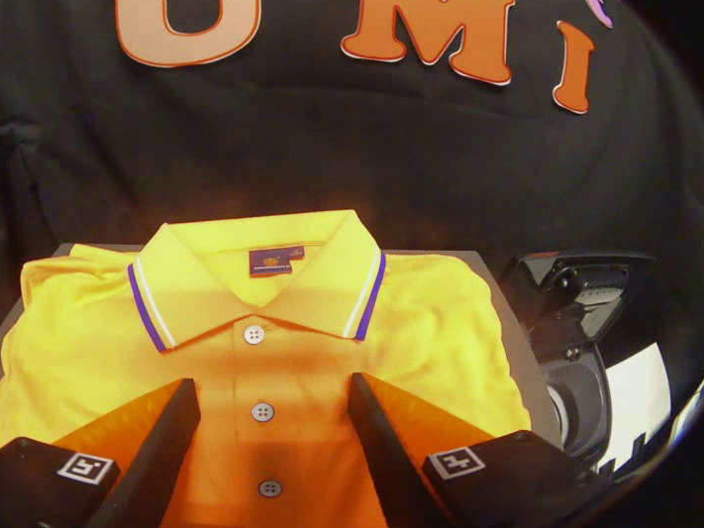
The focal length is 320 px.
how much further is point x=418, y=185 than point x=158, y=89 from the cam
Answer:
25.8 cm
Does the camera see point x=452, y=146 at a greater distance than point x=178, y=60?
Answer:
yes
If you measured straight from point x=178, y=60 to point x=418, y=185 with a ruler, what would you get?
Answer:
56.4 cm
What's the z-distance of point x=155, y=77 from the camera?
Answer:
39.9 cm
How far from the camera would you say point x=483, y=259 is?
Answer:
89.6 cm
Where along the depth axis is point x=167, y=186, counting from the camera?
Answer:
57.4 cm
